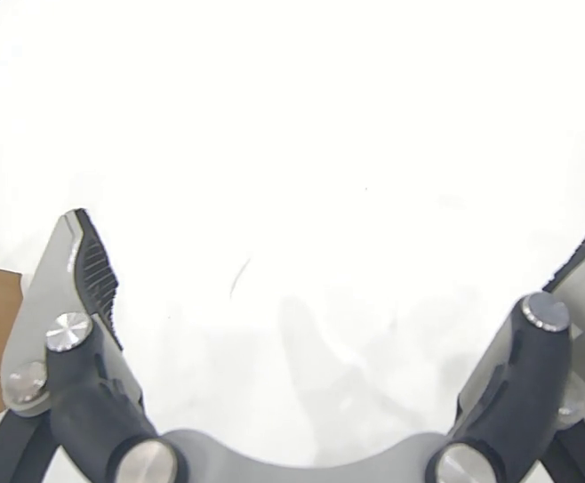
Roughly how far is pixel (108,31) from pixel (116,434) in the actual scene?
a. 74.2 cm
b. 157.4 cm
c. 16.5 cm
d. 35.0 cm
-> d.
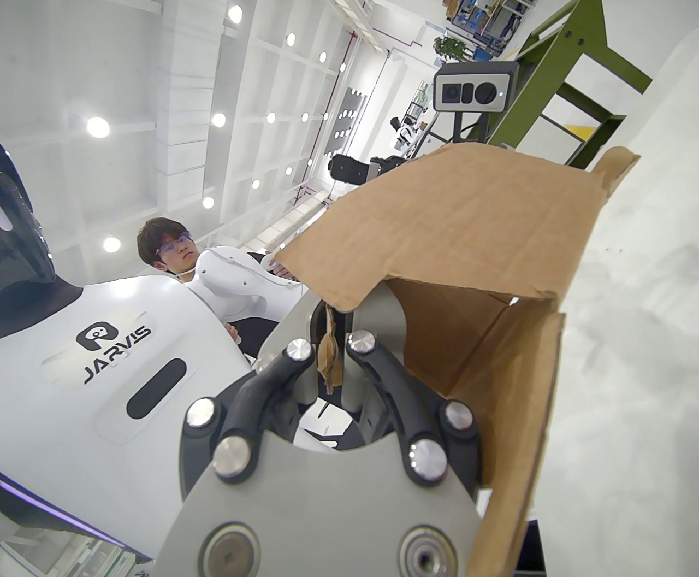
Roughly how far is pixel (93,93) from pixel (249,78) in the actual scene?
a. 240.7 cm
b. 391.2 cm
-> a.
